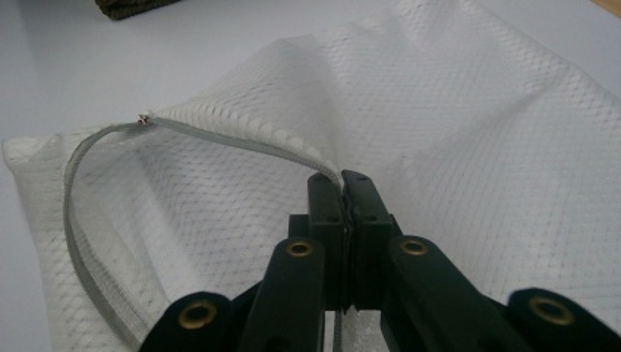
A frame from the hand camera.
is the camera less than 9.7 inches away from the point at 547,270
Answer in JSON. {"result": true}
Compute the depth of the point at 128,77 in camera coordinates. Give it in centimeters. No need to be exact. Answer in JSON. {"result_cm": 25}
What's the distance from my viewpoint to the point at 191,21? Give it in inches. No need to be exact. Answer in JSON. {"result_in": 11}
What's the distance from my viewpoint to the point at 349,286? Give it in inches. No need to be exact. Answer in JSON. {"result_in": 3}
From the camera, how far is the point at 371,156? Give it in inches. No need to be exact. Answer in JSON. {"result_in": 8}
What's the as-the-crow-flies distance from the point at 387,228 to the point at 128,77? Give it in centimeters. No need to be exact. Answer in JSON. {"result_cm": 25}
